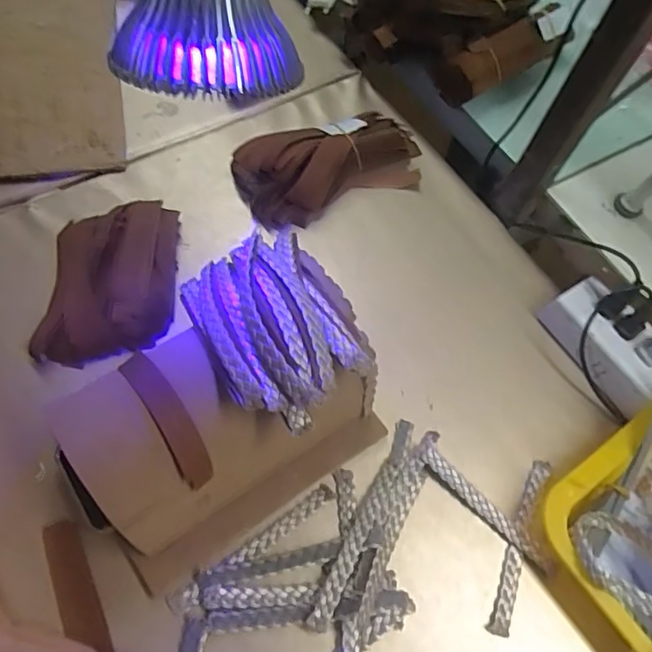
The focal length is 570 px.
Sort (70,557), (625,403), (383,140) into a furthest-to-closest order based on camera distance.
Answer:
(383,140) → (625,403) → (70,557)

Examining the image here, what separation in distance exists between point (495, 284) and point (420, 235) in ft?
0.285

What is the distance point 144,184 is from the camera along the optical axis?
0.551m

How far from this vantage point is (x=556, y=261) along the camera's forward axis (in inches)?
22.17

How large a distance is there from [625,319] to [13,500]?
51.2 centimetres

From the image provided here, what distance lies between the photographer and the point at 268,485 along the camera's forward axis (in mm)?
423

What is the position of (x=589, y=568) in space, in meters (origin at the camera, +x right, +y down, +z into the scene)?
(0.180, 0.166, 0.391)

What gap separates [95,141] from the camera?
558 mm

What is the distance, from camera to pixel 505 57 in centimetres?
58.2

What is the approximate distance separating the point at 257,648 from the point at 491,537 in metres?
0.189

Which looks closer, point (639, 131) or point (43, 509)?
point (43, 509)

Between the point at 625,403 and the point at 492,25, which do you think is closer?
the point at 625,403

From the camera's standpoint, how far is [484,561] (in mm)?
430

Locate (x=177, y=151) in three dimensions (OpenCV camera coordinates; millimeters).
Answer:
(-147, -174, 568)

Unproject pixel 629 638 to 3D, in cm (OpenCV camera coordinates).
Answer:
(20.3, 20.9, 38.2)

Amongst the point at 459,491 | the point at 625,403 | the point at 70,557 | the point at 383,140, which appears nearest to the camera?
the point at 70,557

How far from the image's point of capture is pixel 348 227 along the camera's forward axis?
557 millimetres

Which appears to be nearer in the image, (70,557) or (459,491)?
(70,557)

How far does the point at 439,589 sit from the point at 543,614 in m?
0.078

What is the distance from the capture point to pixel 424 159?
1.967 ft

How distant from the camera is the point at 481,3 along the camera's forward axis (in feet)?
1.911

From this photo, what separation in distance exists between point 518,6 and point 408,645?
24.11 inches

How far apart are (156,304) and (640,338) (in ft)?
1.365
